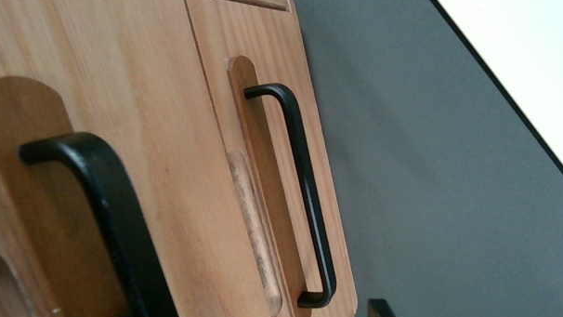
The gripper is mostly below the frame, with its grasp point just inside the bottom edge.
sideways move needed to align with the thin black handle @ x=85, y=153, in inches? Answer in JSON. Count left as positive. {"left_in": 1.9}
